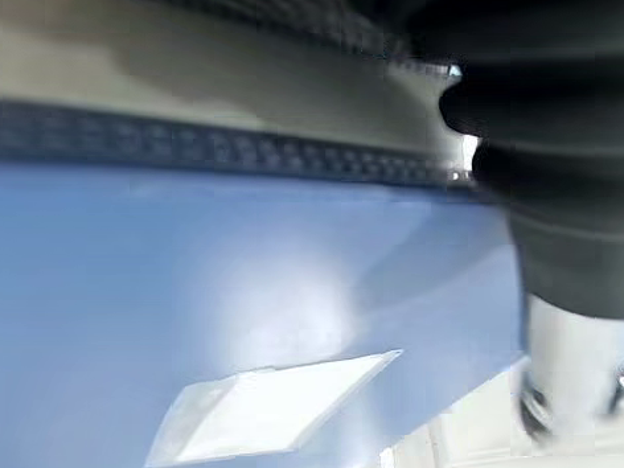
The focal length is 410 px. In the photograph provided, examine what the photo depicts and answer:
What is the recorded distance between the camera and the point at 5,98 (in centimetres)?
12.6

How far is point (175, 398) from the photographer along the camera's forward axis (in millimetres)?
196

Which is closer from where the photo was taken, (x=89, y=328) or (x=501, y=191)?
(x=501, y=191)

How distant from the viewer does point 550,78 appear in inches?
3.17

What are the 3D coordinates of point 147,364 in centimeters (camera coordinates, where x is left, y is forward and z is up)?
(6.8, 17.4, -5.5)

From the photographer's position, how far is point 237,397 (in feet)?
0.68

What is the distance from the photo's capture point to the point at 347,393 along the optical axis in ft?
0.78

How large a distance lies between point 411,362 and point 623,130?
17.7 centimetres

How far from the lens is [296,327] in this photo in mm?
181

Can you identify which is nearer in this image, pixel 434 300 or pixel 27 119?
pixel 27 119

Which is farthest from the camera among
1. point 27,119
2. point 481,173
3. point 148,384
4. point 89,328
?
point 148,384

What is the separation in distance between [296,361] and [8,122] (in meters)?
0.14

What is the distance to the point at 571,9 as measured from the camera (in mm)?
96

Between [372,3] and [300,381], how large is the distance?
0.18m

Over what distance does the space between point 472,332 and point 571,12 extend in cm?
17.3

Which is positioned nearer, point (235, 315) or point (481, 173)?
point (481, 173)

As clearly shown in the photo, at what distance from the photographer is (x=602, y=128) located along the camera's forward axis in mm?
90

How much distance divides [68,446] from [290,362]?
0.11 meters

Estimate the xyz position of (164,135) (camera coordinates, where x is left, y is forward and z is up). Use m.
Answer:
(0.043, 0.133, 0.028)

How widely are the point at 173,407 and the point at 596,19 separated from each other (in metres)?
0.22

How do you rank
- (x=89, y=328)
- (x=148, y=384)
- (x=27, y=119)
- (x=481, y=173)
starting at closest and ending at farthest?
1. (x=481, y=173)
2. (x=27, y=119)
3. (x=89, y=328)
4. (x=148, y=384)

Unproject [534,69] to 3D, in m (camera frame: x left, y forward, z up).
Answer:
(-0.041, 0.077, 0.030)

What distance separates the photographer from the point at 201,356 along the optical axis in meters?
0.18
